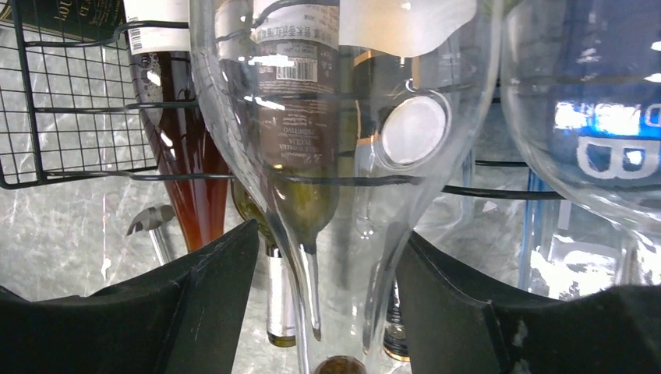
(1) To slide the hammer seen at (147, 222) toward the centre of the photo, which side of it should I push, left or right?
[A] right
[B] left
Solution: B
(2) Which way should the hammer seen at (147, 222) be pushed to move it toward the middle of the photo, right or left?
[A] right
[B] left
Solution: A
